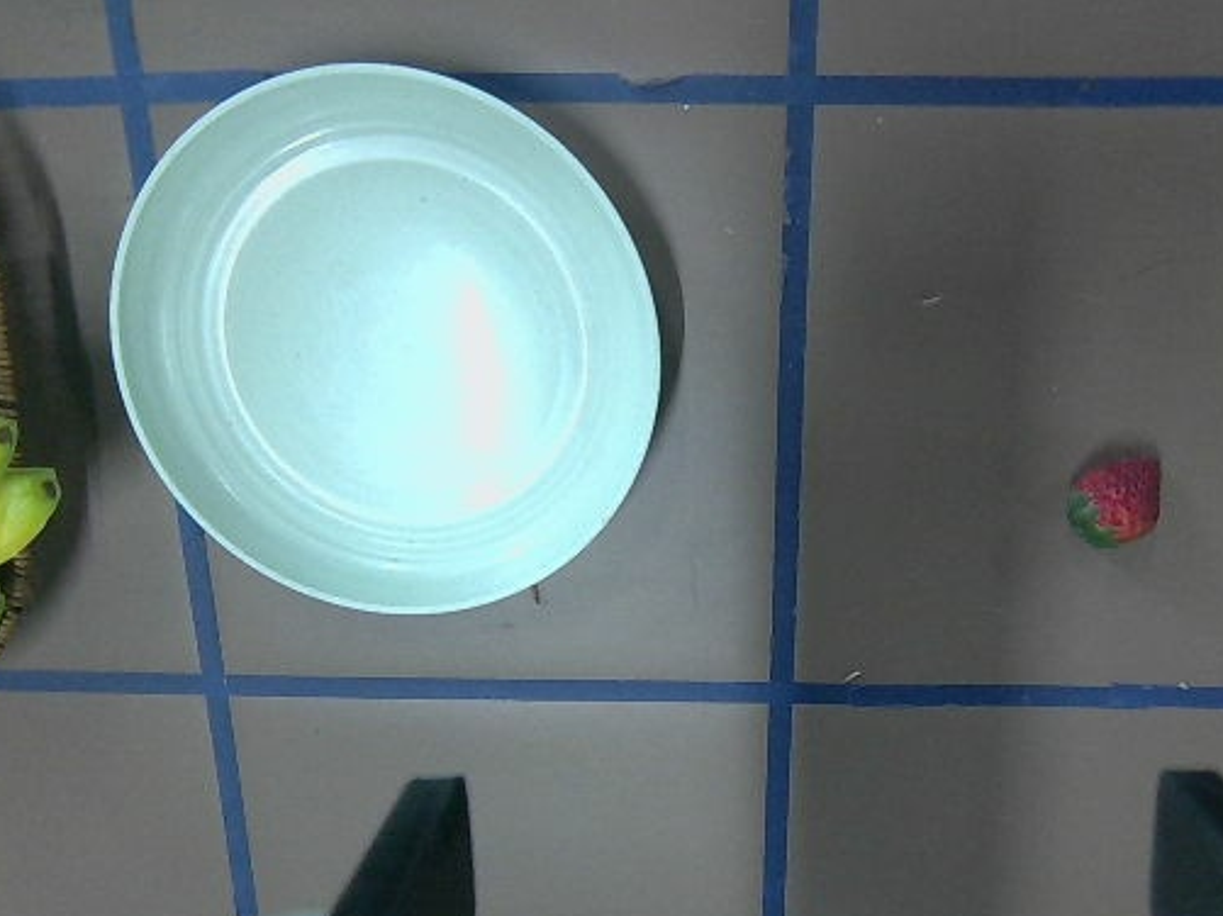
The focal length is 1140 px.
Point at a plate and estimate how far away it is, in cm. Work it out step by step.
Position in the image: (386, 334)
Edges: (182, 136), (589, 542)
Size in pixels = √((589 − 182)² + (542 − 136)²) = 575 px
Real size ≈ 19.6 cm
Distance from the camera = focal length × real size ÷ size in pixels = 1140 × 19.6 ÷ 575 = 38.9 cm
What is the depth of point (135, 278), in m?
0.40
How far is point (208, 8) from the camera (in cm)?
39.2
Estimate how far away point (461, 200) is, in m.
0.41
